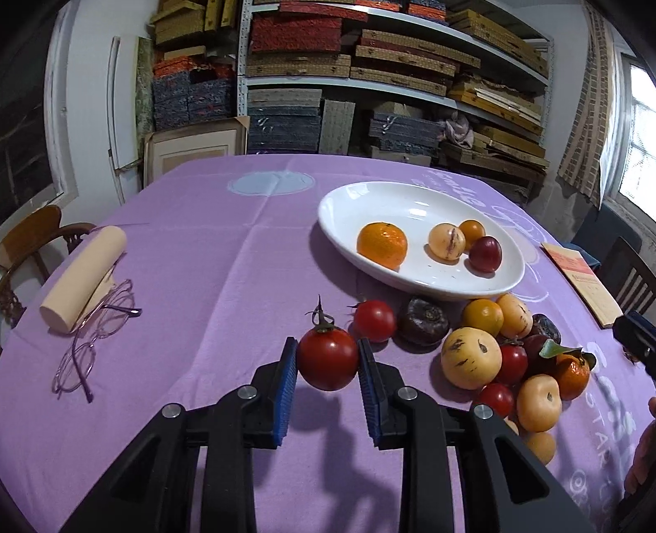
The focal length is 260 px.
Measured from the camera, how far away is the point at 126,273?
8.77 inches

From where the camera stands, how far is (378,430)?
6.2cm

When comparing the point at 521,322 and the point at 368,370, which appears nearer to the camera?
the point at 368,370

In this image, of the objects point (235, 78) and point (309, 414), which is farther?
point (235, 78)

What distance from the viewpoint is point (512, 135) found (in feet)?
3.59

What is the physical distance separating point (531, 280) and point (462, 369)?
0.24m

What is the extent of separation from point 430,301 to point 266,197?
30.5 cm

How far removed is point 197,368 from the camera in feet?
0.50

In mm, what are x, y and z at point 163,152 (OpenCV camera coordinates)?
(-917, -654, 1106)

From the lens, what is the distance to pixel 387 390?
3.03 inches

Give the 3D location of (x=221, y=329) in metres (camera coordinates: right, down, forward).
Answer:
(-0.083, 0.048, 0.182)

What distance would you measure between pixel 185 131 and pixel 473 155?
5.196ft

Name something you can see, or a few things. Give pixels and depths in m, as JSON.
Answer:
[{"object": "purple desk", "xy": [202, 288], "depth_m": 0.216}, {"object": "smooth round tomato", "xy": [327, 358], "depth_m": 0.104}]

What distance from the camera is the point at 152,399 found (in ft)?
0.41

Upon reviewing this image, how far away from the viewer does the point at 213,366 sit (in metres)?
0.15

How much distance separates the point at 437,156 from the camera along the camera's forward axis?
1.32 metres

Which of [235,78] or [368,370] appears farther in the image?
[235,78]

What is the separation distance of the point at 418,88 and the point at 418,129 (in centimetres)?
25.0
